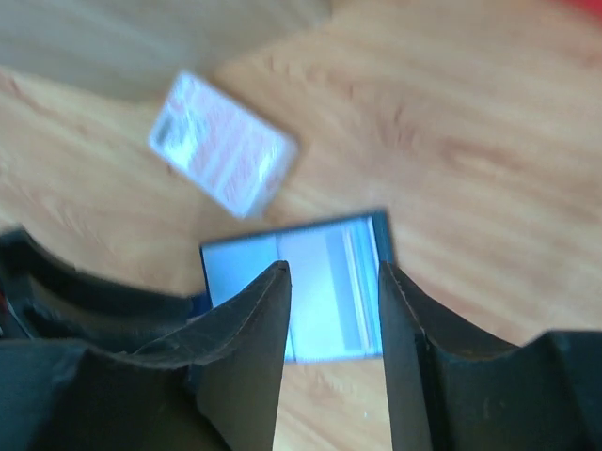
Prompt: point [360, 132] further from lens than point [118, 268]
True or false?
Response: False

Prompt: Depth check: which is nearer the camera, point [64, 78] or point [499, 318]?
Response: That would be point [499, 318].

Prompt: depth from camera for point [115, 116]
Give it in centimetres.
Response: Roughly 38.9 centimetres.

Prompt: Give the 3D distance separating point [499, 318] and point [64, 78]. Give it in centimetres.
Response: It comes to 35.1 centimetres.

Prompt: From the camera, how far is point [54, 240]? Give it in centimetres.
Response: Point [54, 240] sits about 42.9 centimetres away.

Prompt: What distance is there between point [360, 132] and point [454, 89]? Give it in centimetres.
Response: Roughly 7.0 centimetres in a straight line.

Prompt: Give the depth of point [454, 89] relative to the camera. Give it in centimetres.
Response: 26.0 centimetres from the camera.

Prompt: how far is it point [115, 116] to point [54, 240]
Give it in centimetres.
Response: Around 14.6 centimetres, point to point.

